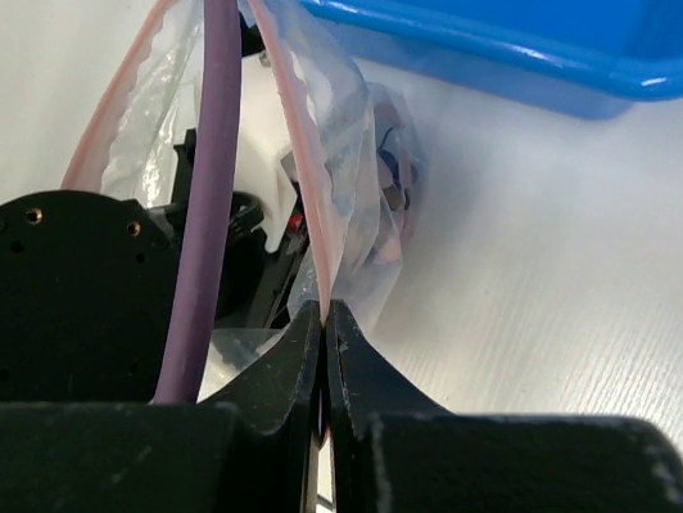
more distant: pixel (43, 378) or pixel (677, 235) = Pixel (677, 235).
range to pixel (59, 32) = 20 inches.
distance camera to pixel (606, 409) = 12 inches.
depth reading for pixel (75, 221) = 4 inches.
